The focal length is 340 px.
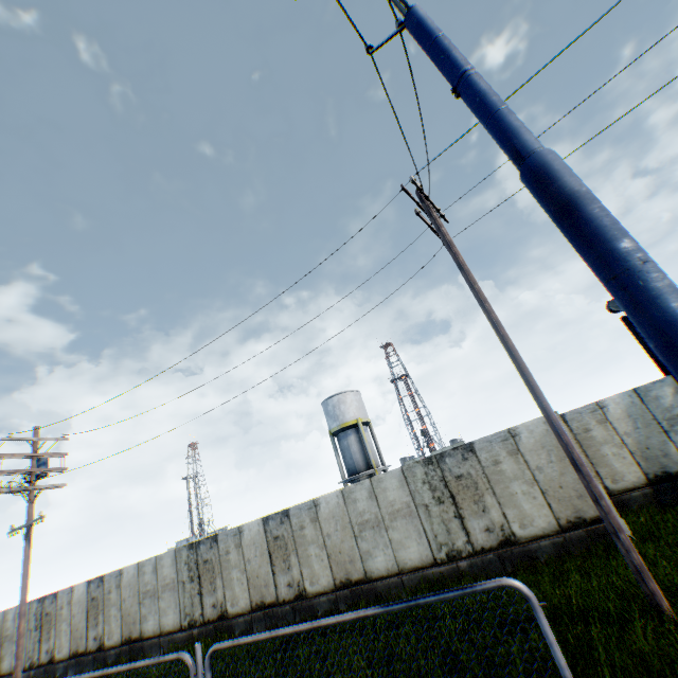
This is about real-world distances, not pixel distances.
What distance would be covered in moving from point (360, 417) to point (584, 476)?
26.7m

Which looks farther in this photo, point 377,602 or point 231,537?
point 231,537

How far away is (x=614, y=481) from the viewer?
1157 centimetres

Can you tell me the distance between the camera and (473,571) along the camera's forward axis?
32.5 feet

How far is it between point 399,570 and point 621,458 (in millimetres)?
8473

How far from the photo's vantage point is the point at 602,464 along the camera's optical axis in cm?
1184

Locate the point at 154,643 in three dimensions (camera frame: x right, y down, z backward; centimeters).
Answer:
(-764, 1259, -1402)

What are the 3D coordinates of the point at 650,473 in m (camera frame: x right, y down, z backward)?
(10.33, 4.44, -11.23)

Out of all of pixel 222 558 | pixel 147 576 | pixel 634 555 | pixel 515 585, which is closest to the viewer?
pixel 515 585

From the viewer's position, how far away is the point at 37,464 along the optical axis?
1380cm

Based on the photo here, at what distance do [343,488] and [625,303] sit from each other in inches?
458

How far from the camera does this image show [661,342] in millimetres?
2135

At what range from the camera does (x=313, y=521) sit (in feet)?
40.9

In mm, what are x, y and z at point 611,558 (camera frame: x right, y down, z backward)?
(6384, 5144, -7934)

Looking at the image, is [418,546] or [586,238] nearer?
[586,238]

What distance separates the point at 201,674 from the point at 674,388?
15241mm

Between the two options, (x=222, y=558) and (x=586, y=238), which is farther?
(x=222, y=558)

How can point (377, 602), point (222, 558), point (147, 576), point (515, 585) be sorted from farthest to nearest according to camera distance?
point (147, 576), point (222, 558), point (377, 602), point (515, 585)

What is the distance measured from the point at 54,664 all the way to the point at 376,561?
57.7ft

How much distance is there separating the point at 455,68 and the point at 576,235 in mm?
2230

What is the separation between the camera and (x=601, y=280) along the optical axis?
2439 mm

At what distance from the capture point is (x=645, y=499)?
11.1 meters

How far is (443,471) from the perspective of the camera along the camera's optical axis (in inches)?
433
